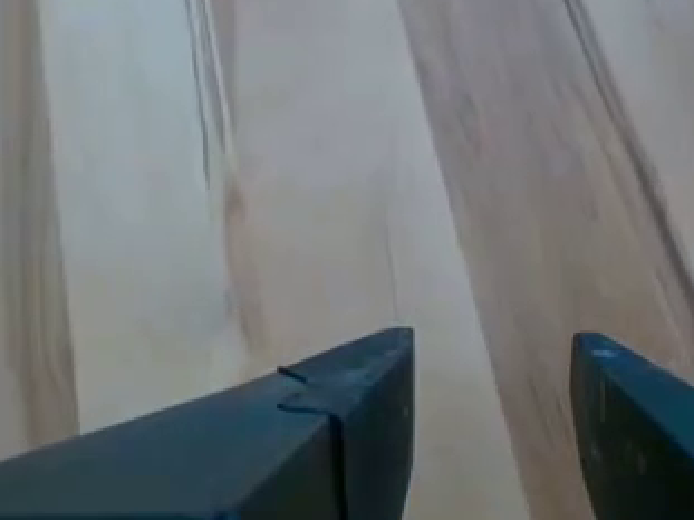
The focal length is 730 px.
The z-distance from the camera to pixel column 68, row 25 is 18.7 centimeters.
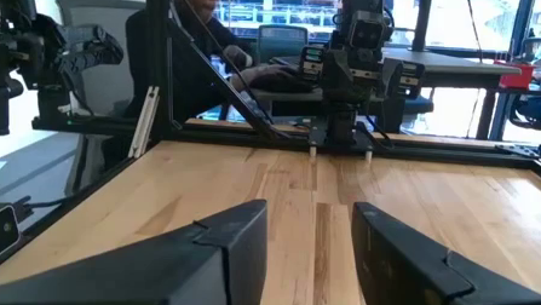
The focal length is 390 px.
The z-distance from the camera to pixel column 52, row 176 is 260.5 centimeters.
